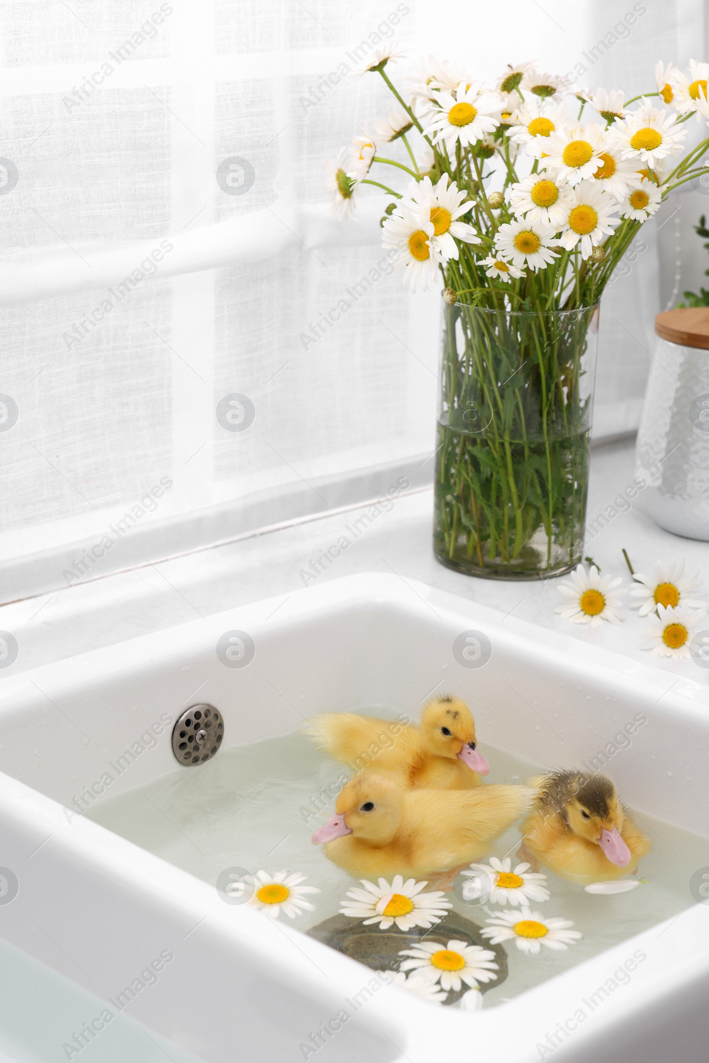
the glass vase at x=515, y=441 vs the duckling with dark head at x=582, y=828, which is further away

The glass vase.

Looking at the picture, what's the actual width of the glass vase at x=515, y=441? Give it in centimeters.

Approximately 10.4cm.

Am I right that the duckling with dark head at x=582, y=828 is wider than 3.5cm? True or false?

True.

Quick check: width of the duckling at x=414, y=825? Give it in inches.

Approximately 2.0in.

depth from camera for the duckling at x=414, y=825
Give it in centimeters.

Approximately 106.1cm.

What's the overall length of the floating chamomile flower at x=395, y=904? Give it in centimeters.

Approximately 6.3cm.

